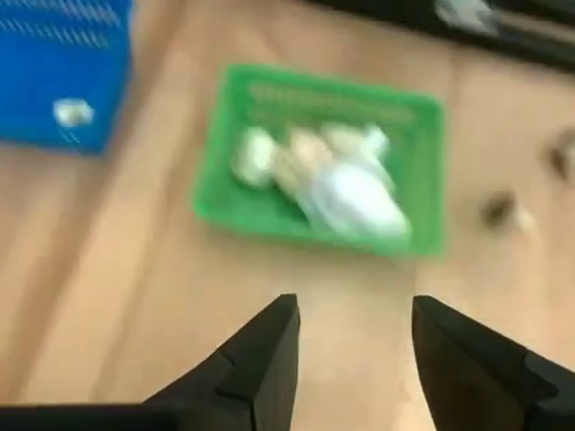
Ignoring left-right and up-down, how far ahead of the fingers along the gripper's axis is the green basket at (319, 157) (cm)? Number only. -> 17.4
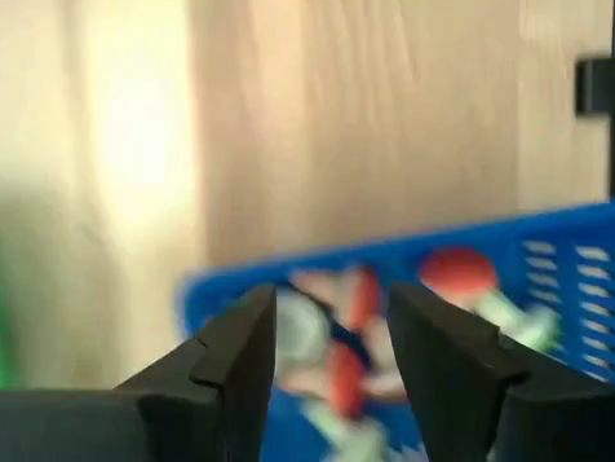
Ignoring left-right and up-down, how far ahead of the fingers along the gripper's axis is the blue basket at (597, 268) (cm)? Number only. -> 3.9
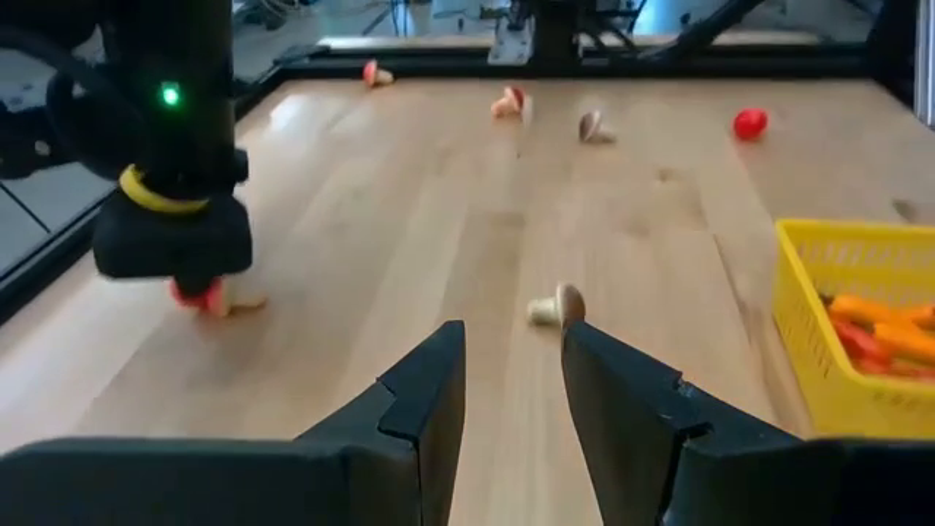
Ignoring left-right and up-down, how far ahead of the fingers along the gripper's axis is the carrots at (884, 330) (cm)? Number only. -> 13.4
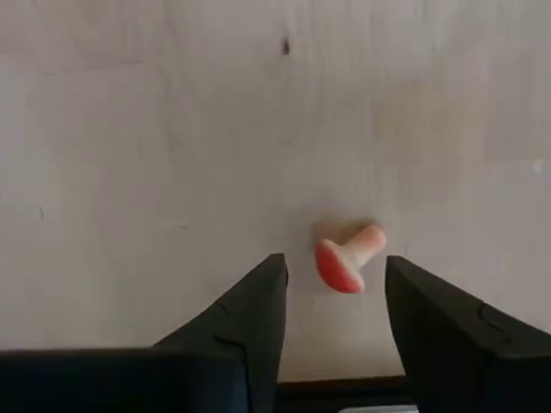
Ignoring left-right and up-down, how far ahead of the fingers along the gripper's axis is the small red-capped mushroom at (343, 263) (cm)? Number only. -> 5.2
